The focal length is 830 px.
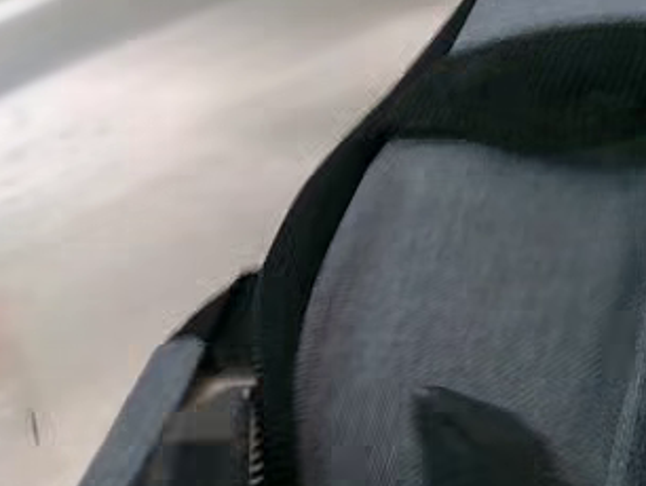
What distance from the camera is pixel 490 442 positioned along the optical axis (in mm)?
84

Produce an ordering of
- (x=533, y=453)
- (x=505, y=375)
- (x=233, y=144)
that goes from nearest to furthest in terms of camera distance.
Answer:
(x=533, y=453), (x=505, y=375), (x=233, y=144)

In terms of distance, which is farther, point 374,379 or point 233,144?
point 233,144

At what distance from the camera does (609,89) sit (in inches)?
5.88

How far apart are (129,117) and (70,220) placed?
0.050 meters

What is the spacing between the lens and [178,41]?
12.33 inches

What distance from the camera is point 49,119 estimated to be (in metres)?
0.294

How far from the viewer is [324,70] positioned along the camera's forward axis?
28.1 cm

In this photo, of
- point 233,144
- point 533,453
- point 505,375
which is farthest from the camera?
point 233,144

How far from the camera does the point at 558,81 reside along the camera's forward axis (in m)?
0.150

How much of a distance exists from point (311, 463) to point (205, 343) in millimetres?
22

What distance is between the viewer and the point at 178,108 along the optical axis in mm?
283

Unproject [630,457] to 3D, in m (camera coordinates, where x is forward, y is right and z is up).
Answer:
(0.096, 0.036, -0.025)

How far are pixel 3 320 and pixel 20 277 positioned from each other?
0.053 ft

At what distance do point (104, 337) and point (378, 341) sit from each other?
0.383ft

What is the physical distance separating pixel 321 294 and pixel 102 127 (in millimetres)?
179

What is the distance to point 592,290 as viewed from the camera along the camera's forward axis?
124 millimetres

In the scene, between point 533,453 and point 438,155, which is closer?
point 533,453

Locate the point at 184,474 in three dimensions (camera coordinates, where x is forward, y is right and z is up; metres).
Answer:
(0.073, -0.013, -0.021)

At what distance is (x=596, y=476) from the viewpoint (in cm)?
9.5

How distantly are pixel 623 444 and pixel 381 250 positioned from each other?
52 millimetres

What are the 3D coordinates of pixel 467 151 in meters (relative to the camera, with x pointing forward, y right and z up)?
(0.149, 0.025, 0.016)

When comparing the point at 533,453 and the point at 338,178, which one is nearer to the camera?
the point at 533,453
